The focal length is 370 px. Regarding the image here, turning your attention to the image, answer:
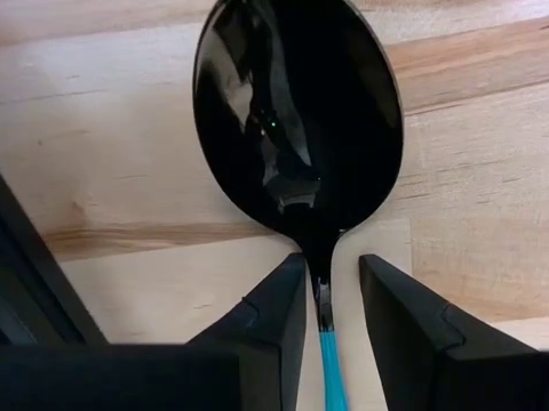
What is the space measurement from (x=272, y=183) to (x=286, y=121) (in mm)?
16

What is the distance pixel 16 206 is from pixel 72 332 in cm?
4.6

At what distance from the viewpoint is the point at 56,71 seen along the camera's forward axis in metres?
0.088

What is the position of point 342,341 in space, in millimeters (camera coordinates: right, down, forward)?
(24, 48, 129)

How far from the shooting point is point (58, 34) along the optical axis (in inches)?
3.31

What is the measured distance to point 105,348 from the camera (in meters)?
0.036

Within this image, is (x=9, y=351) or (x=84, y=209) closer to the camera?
(x=9, y=351)

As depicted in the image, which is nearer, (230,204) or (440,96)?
(440,96)

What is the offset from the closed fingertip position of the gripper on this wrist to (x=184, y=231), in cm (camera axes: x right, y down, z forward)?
(-4.5, -1.3, 0.1)

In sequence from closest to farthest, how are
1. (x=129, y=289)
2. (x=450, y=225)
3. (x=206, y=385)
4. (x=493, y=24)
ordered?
(x=206, y=385), (x=493, y=24), (x=450, y=225), (x=129, y=289)

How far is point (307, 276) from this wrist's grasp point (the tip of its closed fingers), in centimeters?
1.0

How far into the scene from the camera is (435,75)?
0.259 feet

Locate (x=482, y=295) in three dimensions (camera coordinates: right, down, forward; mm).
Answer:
(66, 28, 111)

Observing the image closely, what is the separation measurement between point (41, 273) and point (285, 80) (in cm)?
9.2

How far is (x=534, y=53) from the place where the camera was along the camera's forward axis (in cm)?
7.4

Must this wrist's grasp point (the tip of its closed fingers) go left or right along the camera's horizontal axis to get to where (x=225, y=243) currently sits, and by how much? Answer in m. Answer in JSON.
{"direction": "left", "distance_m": 0.033}

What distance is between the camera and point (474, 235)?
10.0cm

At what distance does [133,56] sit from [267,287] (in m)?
0.059

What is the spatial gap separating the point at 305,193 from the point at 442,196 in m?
0.036

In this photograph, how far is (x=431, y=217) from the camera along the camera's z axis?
0.098 m

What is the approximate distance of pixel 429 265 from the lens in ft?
0.352

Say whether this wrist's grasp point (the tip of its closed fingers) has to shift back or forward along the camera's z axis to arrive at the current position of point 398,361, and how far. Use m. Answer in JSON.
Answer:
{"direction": "back", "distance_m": 0.032}

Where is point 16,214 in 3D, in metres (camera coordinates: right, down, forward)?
(-0.071, 0.002, 0.108)

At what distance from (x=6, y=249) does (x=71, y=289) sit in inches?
0.94

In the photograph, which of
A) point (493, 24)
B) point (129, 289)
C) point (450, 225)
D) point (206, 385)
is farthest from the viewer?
point (129, 289)

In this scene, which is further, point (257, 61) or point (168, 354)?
point (257, 61)

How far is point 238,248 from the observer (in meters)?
0.111
